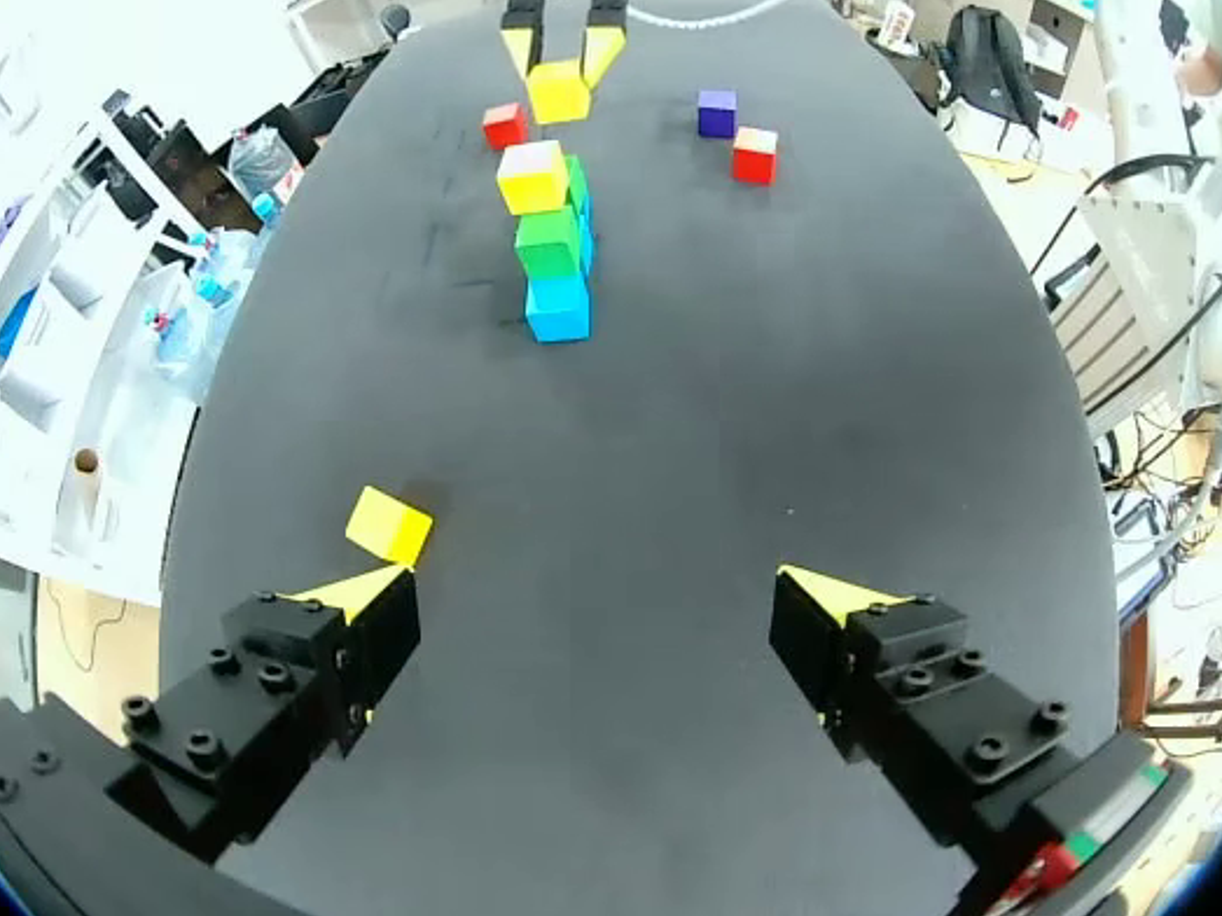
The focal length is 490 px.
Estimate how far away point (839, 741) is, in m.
0.064
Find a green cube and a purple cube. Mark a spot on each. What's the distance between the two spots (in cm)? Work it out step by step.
Green cube: pixel (547, 244), depth ≈ 25.3 cm
Purple cube: pixel (718, 103), depth ≈ 33.6 cm
Difference across the image ≈ 19.7 cm
Depth difference = 33.6 - 25.3 = 8.3 cm
Distance = √(difference across the image² + depth difference²) = √(19.7² + 8.3²) = 21.4 cm
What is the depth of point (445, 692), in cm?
21.3
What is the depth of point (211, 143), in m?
1.532
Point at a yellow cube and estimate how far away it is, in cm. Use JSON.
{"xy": [391, 529], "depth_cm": 22.8}
